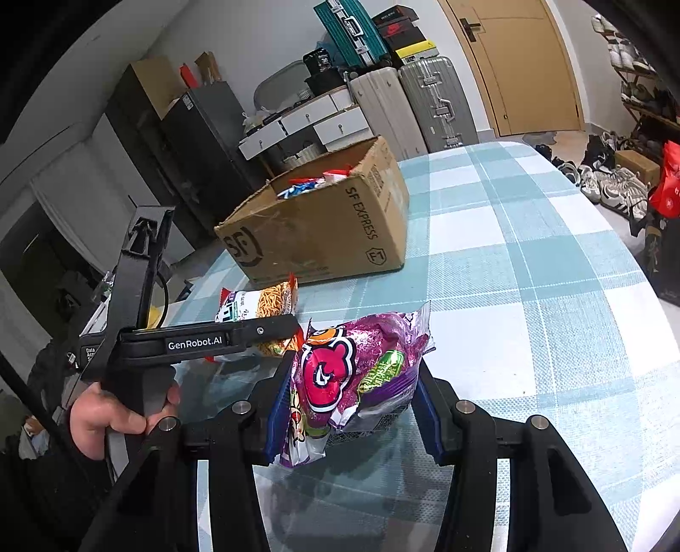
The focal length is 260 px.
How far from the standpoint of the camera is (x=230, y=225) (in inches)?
10.11

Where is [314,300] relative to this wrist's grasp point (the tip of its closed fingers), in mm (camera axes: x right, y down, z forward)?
(-40, -30, 140)

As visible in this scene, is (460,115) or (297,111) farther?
(297,111)

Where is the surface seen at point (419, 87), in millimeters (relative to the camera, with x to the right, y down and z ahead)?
(404, -1234, 1151)

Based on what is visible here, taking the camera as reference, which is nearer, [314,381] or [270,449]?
[270,449]

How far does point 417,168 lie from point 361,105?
1.318m

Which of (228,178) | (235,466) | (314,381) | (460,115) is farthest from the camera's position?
(228,178)

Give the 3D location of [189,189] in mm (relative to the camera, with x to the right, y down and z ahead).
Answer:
(-1609, -1048, 2070)

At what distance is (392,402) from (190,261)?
10.664 feet

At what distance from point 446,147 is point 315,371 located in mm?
1738

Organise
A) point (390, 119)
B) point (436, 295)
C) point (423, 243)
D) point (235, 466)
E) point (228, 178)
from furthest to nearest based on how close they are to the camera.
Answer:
point (228, 178)
point (390, 119)
point (423, 243)
point (436, 295)
point (235, 466)

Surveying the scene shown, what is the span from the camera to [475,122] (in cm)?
159.3

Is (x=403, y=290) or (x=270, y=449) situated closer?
(x=270, y=449)

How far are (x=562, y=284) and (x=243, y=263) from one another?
0.328 meters

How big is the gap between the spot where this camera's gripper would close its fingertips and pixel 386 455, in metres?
0.062

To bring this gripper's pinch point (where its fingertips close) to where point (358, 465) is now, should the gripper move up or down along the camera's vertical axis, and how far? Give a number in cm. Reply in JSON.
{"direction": "down", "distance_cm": 6.7}

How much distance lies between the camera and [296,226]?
23.3 cm

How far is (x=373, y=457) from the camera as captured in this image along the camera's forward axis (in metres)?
0.134

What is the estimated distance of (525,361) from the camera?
0.133 meters

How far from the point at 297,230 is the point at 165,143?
265.8cm

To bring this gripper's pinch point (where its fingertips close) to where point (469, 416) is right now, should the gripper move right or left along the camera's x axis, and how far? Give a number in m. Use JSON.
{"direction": "right", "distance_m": 0.035}

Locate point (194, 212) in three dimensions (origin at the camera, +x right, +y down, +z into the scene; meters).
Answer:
(-1.636, -0.863, 2.272)

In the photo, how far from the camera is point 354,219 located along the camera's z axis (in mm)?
211

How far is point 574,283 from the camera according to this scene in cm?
14.6

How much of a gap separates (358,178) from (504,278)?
13.9 cm

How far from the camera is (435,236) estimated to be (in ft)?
0.852

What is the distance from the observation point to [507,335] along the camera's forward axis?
5.94 inches
